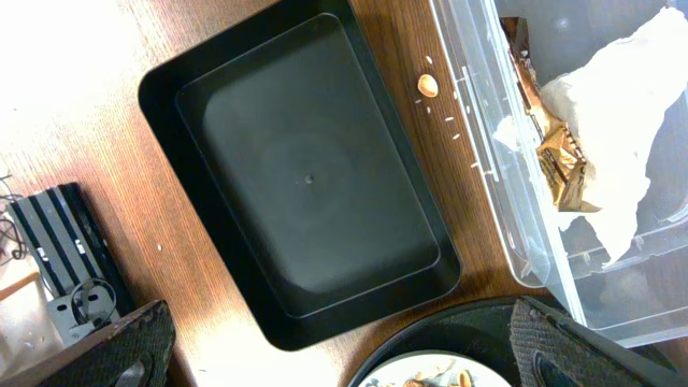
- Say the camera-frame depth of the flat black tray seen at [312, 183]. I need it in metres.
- About 0.325 metres.
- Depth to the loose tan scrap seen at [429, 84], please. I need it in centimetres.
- About 30.2 centimetres.
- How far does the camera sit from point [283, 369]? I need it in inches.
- About 14.5 inches.
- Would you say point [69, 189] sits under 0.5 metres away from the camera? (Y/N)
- Y.
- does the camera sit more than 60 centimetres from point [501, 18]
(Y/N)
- N.
